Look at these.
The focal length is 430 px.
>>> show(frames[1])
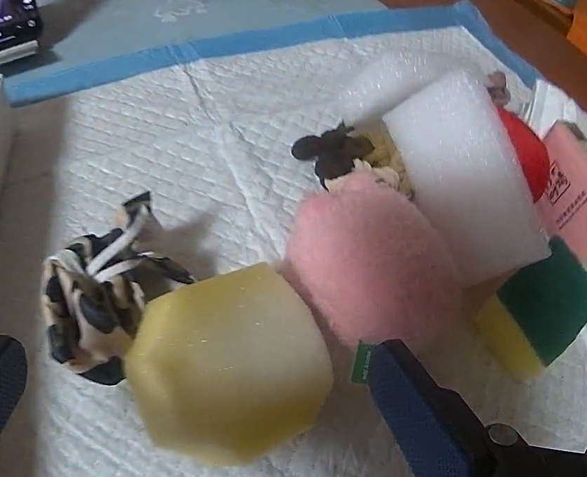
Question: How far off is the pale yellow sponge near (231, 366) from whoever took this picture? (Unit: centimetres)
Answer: About 11.4 cm

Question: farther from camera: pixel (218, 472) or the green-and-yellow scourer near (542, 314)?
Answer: The green-and-yellow scourer near (542, 314)

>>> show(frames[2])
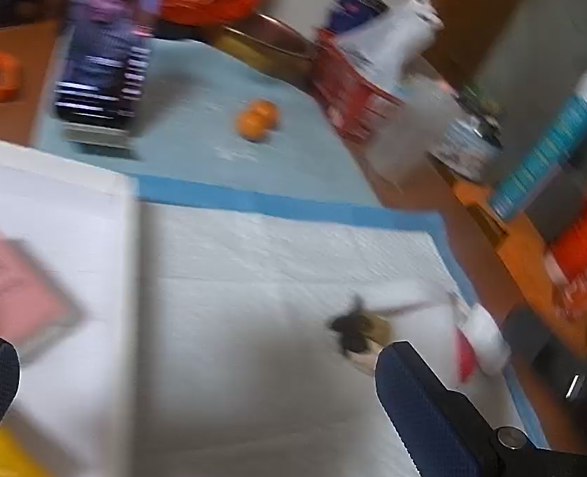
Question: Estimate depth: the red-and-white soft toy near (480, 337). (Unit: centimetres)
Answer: About 37.6 cm

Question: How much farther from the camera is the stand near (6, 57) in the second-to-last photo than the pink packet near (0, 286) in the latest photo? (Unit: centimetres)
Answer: 7.9 cm

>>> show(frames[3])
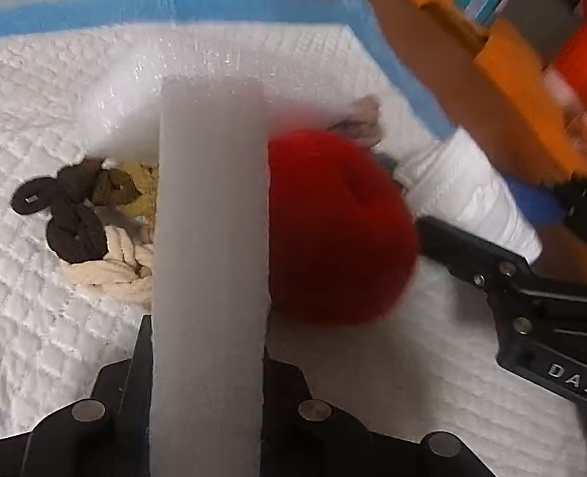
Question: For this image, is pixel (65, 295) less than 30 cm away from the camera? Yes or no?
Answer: Yes

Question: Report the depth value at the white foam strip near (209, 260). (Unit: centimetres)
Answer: About 7.0 cm

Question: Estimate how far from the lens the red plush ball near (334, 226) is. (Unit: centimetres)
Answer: About 13.2 cm

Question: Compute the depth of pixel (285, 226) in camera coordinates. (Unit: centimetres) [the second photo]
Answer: About 39.5 cm

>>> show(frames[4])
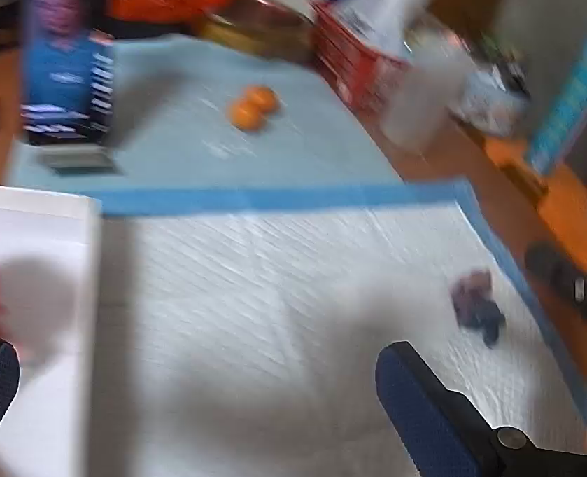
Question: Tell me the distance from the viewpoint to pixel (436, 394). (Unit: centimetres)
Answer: About 8.9 cm

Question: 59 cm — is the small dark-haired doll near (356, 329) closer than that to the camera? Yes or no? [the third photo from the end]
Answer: Yes

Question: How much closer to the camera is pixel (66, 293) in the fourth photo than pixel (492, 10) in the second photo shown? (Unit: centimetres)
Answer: 63.2 cm

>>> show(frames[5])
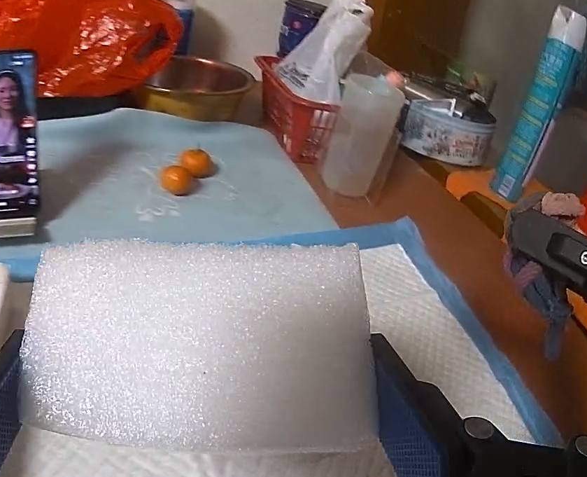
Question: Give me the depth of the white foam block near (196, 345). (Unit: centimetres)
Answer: About 9.7 cm

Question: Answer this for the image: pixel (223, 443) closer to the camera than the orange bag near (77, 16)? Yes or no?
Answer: Yes

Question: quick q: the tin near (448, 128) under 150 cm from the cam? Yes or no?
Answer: Yes

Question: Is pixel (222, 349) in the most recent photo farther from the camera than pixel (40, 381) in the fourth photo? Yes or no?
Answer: No

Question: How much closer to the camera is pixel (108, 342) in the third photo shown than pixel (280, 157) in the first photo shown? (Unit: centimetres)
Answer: 10.8 cm

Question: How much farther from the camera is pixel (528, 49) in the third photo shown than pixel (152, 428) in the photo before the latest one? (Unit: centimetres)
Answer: 38.7 cm

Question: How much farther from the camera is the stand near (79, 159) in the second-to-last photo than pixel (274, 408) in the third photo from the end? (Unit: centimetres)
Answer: 22.4 cm

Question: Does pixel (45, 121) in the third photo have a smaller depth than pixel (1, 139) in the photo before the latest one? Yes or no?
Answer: Yes

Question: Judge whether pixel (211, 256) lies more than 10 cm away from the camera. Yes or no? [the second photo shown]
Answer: Yes

